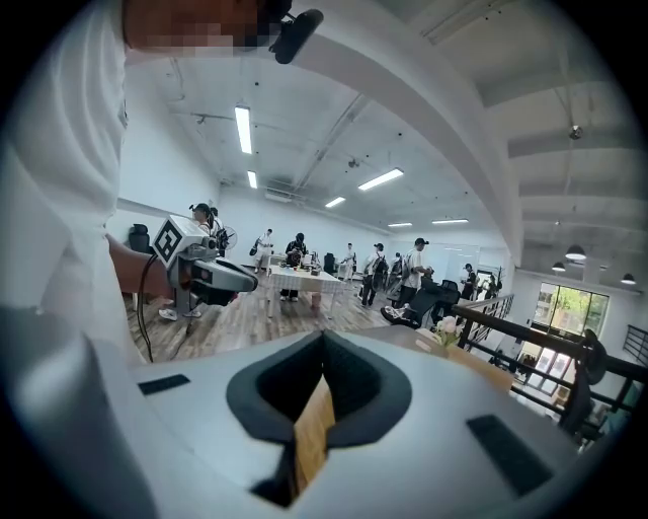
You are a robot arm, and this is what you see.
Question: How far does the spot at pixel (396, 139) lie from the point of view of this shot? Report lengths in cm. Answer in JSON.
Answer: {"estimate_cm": 231.7}

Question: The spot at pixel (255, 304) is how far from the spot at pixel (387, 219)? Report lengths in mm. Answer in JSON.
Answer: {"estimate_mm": 5925}

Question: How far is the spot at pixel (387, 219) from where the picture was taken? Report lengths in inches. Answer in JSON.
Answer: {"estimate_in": 244.1}

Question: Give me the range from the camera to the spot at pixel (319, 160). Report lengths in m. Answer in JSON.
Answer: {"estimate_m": 3.296}

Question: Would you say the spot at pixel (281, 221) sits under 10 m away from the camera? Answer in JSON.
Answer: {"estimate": true}

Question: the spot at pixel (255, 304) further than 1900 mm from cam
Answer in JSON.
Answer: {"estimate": true}

